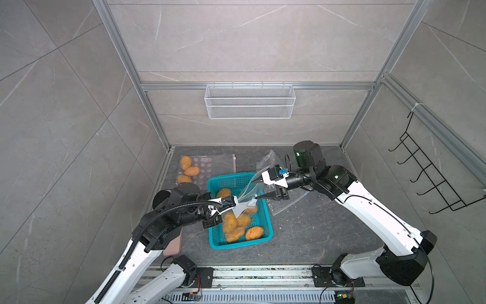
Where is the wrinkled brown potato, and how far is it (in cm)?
(186, 161), 108.5 cm
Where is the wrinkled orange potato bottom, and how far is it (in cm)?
(255, 233), 80.9 cm
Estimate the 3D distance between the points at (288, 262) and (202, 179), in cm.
61.3
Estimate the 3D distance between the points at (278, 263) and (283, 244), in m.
0.079
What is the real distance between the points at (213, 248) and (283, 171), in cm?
46.5
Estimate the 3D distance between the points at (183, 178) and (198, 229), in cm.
28.3
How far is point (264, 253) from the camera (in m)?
0.812
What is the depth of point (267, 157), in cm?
102.6
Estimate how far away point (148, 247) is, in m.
0.403
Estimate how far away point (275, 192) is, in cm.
53.1
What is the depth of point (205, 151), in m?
1.214
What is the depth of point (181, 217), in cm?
46.4
